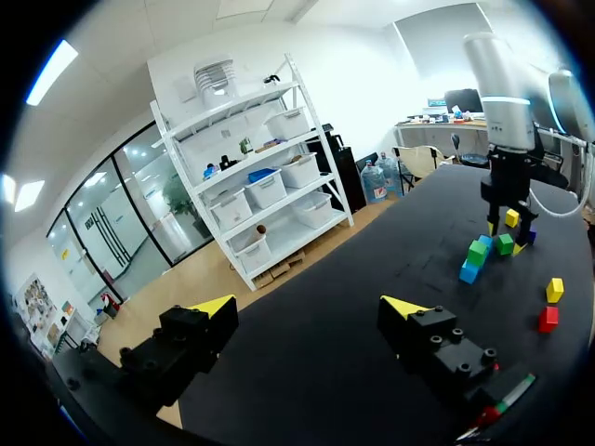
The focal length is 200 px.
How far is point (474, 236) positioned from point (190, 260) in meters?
3.095

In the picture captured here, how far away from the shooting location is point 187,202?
2.510m

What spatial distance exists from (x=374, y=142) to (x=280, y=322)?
2.512 m

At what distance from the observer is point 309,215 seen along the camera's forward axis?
168.6 cm

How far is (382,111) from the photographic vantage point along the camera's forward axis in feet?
7.041

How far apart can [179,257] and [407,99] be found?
4.236 m

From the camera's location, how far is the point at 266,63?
1.414 m

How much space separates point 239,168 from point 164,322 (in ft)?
4.543

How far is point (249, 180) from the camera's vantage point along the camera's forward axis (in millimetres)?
1553

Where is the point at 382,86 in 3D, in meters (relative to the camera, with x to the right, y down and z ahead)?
(1.038, -1.918, 2.021)

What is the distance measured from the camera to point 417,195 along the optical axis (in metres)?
0.557

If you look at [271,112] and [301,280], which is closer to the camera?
[301,280]

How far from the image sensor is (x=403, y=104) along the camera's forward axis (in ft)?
7.138

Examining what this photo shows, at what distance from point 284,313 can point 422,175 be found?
1679mm

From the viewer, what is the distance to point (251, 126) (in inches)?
63.38

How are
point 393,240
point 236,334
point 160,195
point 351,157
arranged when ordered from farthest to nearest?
point 160,195
point 351,157
point 393,240
point 236,334

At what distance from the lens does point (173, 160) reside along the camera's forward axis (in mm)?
1023

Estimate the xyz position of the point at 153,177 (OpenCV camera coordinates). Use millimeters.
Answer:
(-2206, -724, 2125)

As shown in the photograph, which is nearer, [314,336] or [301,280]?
[314,336]

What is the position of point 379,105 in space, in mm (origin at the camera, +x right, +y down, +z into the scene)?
(971, -1616, 2103)

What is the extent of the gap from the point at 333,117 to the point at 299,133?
851 mm

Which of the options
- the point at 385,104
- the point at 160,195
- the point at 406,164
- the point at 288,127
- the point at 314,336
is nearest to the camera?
the point at 314,336

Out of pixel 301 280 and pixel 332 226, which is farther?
pixel 332 226
